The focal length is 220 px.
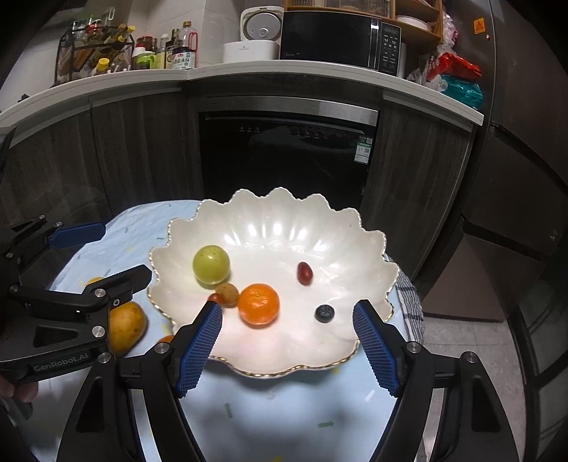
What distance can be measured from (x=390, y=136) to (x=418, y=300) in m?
0.49

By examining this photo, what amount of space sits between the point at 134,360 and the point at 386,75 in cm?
69.0

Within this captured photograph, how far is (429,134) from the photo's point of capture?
493 mm

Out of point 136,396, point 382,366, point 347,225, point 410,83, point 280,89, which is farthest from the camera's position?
point 280,89

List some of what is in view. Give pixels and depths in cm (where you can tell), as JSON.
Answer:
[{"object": "checked towel", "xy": [408, 302], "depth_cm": 26.6}, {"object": "white scalloped bowl", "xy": [284, 220], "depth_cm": 34.7}, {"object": "rice cooker", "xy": [261, 32]}, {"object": "microwave", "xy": [340, 38]}, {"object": "dark dishwasher", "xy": [284, 156], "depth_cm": 66.3}]

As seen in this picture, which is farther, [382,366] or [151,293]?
[151,293]

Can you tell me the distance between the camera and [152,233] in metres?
0.34

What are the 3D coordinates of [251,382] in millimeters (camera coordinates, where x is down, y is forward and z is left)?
(135, 180, 35)

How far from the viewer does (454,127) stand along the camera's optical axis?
44.7 cm

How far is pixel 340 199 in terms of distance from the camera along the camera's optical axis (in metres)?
0.71

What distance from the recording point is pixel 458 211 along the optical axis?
0.56 m

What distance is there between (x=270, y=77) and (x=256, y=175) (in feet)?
1.12

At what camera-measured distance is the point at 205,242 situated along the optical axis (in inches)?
11.74

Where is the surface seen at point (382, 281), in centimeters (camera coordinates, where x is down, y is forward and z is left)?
(4.2, 22.4, -10.6)

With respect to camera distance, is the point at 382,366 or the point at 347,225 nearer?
the point at 382,366

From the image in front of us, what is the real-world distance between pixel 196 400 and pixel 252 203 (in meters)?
0.28

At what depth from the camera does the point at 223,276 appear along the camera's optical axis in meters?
0.26

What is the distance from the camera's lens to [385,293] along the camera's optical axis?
0.677 ft
